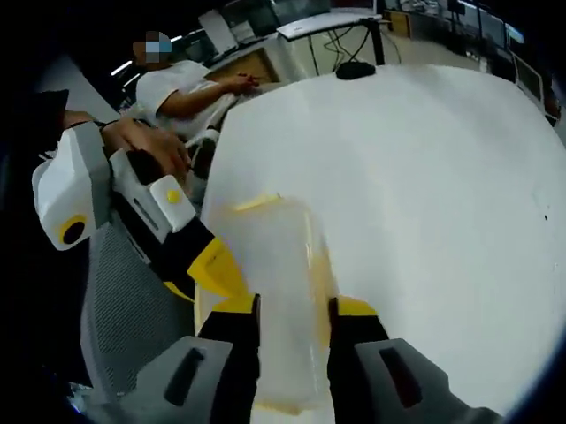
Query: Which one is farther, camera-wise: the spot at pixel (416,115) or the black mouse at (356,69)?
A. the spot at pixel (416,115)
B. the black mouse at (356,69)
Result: B.
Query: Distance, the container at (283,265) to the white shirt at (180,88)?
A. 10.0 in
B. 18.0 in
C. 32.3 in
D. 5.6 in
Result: C.
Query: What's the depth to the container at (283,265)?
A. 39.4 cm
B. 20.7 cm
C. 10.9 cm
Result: B.
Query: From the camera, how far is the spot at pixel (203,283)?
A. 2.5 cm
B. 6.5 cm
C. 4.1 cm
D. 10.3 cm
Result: D.
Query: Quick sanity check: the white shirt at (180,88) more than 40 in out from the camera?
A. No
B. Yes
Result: A.
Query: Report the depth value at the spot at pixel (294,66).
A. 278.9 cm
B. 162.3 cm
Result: B.
